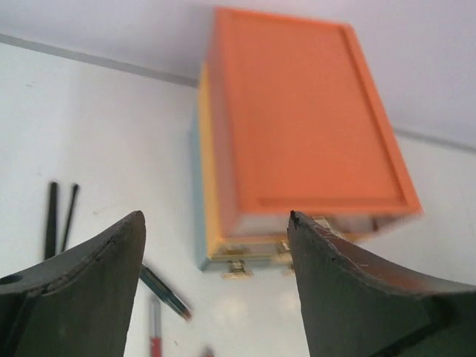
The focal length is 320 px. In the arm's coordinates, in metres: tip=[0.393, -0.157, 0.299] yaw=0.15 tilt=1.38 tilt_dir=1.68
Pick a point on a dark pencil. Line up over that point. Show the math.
Dark pencil: pixel (149, 277)
Going straight down, the gripper lands at: (171, 301)
Gap right in the picture ≈ -0.029 m
Gap up in the picture ≈ 0.029 m
Picture right, in the arm's axes = (cos(yaw), sin(yaw)) = (cos(0.15), sin(0.15)) = (0.989, 0.149)
Picture up, in the arm's axes = (-sin(yaw), cos(yaw)) = (-0.149, 0.989)
Move = gap right · picture right + gap up · picture up = -0.029 · (0.989, 0.149) + 0.029 · (-0.149, 0.989) = (-0.033, 0.024) m
Target = tip + move = (0.393, -0.157) + (-0.033, 0.024) = (0.360, -0.133) m
Length of the move = √((-0.033)² + 0.024²) = 0.041 m
Lined up before the move (within 0.02 m)? 0.041 ≥ 0.02, so no
